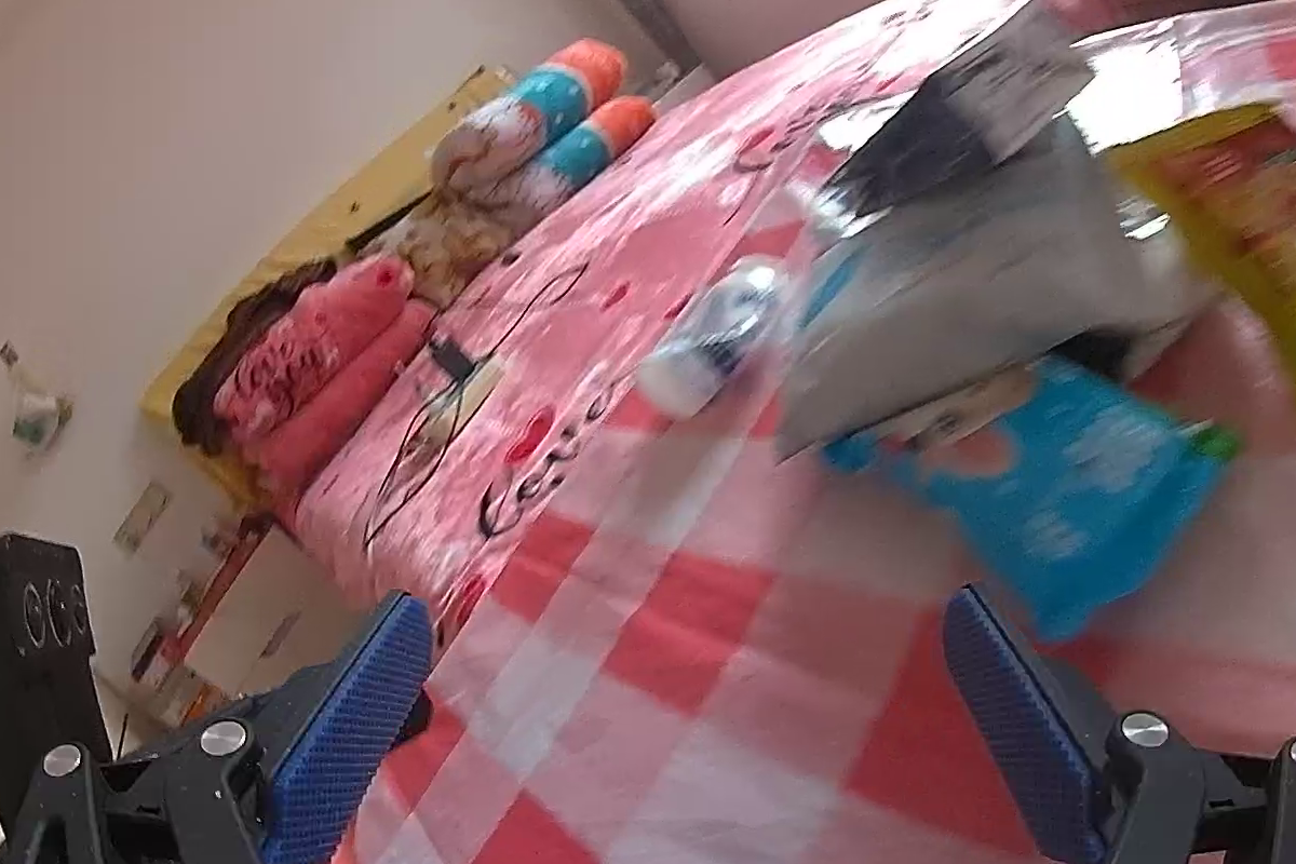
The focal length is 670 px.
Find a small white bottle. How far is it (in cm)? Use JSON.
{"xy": [700, 358], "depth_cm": 30.2}
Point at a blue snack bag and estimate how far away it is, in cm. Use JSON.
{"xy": [1067, 498], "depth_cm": 13.5}
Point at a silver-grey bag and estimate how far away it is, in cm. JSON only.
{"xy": [970, 304], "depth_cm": 16.5}
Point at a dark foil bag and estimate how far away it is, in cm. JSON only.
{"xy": [970, 131], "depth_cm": 15.8}
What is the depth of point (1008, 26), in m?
0.148
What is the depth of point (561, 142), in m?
1.955
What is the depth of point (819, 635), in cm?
18.7
